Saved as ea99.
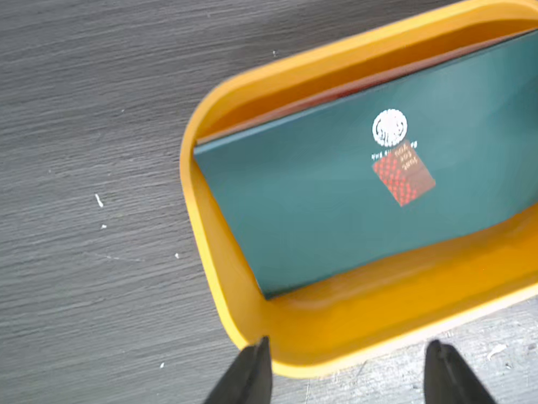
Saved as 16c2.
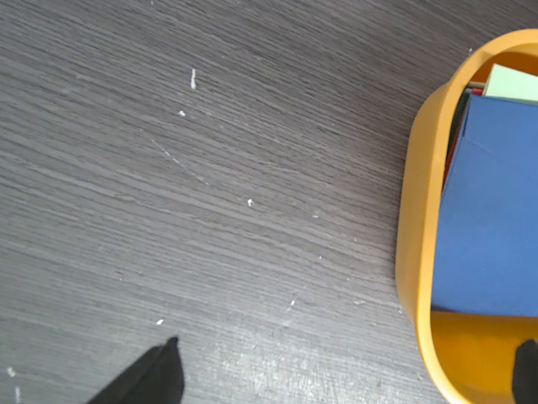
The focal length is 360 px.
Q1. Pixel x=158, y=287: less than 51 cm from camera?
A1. yep

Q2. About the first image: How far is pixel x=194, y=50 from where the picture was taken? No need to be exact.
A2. From where the picture was taken, pixel x=194, y=50 is about 28 cm away.

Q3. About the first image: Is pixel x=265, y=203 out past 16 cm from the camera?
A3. yep

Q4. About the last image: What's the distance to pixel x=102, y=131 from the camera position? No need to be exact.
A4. Pixel x=102, y=131 is at a depth of 20 cm.

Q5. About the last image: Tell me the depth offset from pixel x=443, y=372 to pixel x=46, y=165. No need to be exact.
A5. The range offset of pixel x=46, y=165 beyond pixel x=443, y=372 is 6 cm.

